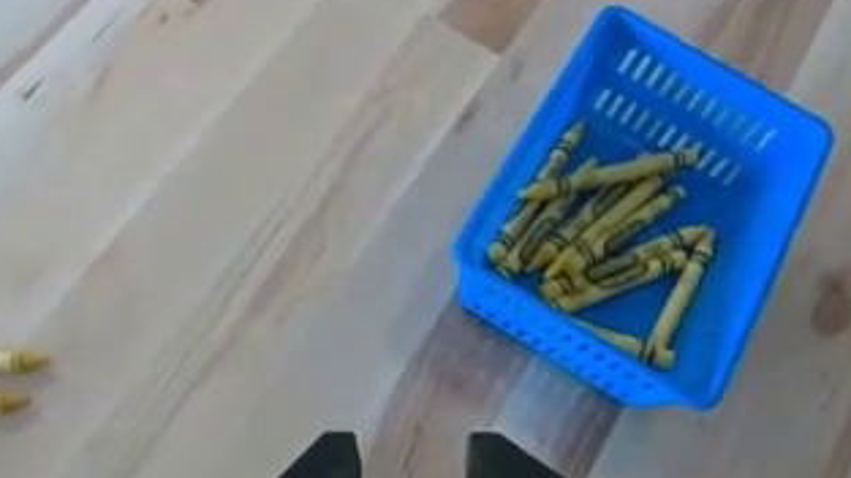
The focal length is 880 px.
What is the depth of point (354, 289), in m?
0.386
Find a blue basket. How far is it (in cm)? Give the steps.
Pixel: (662, 99)
Edges: (562, 364), (733, 71)
Size in the image = √((733 - 562)² + (364 - 71)²) = 339 px
Physical size ≈ 15.1 cm
Distance = focal length × physical size / size in the image = 880 × 15.1 / 339 = 39.2 cm
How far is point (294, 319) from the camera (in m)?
0.377
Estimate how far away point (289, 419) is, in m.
0.362
